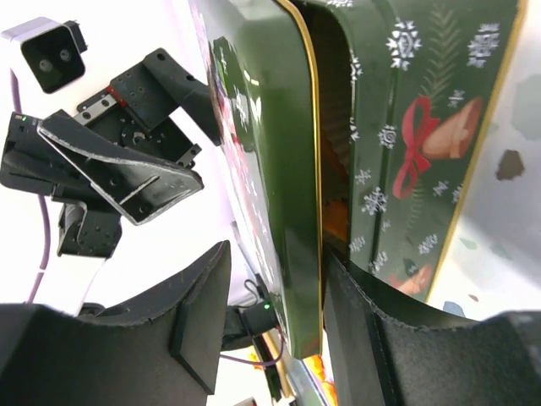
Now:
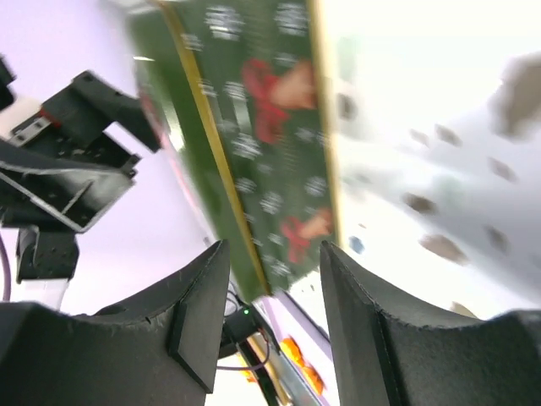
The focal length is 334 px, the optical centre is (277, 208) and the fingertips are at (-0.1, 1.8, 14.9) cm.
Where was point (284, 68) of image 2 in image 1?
[452, 109]
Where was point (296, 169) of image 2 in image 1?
[416, 227]
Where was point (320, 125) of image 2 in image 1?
[463, 179]
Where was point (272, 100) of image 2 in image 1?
[422, 147]
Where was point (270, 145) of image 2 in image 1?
[398, 200]
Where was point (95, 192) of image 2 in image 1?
[159, 188]
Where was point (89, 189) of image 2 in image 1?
[152, 183]
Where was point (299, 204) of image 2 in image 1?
[405, 263]
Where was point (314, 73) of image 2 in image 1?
[484, 117]
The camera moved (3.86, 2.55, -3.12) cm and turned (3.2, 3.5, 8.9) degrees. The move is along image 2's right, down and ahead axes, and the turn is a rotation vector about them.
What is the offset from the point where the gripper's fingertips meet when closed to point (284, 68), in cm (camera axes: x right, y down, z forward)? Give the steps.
In image 1: (452, 109)
Lens distortion: small
With the camera's turn undone = (452, 109) rotated by (-3.2, -3.5, -8.9) degrees = (409, 108)
Shift in x = 409 - 284 = 125 px
Pixels from centre = 409 - 277 = 132 px
Depth = (focal length * move right - pixels from centre * move ahead) / shift = (334 * 3.86 - 132 * (-3.12)) / 125 = (1289.24 - (-411.84)) / 125 = 1701.08 / 125 = 13.6 cm
Right of the camera = (x - centre x) * depth / focal length = (284 - 277) * 13.6 / 334 = 0.3 cm
Down from the camera = (y - centre y) * depth / focal length = (68 - 208) * 13.6 / 334 = -5.7 cm
From the fingertips = (right, down, depth) - fingertips = (0.3, -5.7, 13.6) - (-0.1, 1.8, 14.9) = (0.4, -7.5, -1.3) cm
Between the fingers? no
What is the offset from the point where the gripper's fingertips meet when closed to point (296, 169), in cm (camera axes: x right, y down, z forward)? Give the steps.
In image 1: (416, 227)
Lens distortion: small
With the camera's turn undone = (416, 227) rotated by (-3.2, -3.5, -8.9) degrees = (396, 225)
Shift in x = 396 - 296 = 100 px
Pixels from centre = 396 - 277 = 119 px
Depth = (focal length * move right - pixels from centre * move ahead) / shift = (334 * 3.86 - 119 * (-3.12)) / 100 = (1289.24 - (-371.28)) / 100 = 1660.52 / 100 = 16.6 cm
Right of the camera = (x - centre x) * depth / focal length = (296 - 277) * 16.6 / 334 = 0.9 cm
Down from the camera = (y - centre y) * depth / focal length = (169 - 208) * 16.6 / 334 = -1.9 cm
From the fingertips = (right, down, depth) - fingertips = (0.9, -1.9, 16.6) - (-0.1, 1.8, 14.9) = (1.0, -3.7, 1.7) cm
Between the fingers? no
